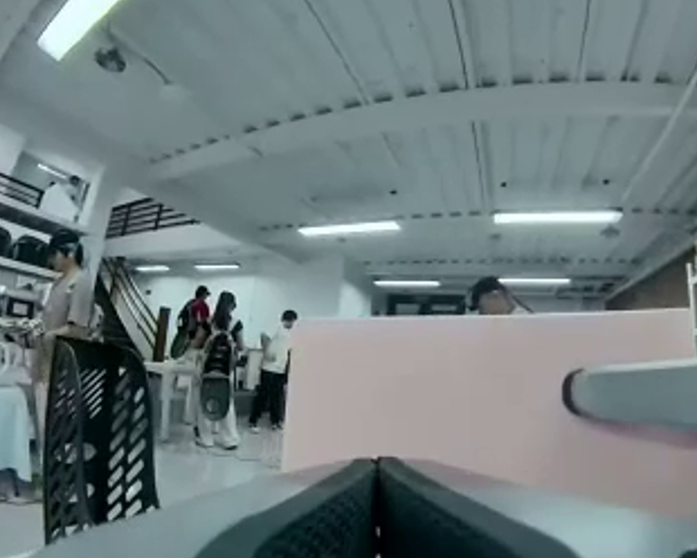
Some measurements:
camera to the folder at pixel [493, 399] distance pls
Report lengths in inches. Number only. 6.2
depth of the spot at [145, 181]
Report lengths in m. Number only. 3.395
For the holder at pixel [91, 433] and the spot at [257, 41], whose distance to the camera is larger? spot at [257, 41]
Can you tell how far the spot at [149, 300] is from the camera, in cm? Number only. 546.3
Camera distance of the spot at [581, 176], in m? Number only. 2.707
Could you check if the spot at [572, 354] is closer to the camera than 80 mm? No.
